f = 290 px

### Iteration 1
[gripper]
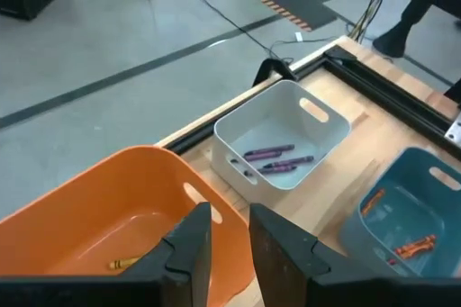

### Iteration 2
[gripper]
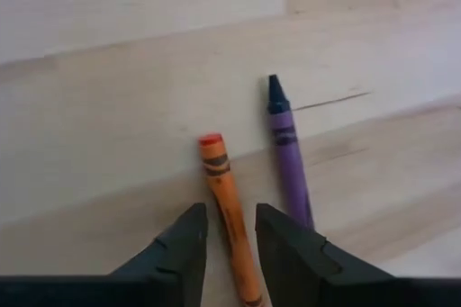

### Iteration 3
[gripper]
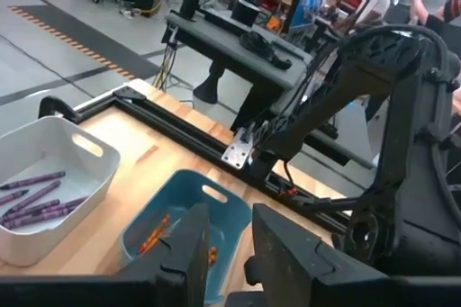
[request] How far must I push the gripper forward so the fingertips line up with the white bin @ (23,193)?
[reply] 11.0 in
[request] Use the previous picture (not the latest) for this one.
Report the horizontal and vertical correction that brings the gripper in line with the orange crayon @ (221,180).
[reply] left 0.2 in, up 0.6 in
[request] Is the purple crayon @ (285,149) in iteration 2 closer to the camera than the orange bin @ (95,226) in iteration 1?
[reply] yep
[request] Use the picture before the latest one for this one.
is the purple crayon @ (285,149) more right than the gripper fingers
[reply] yep
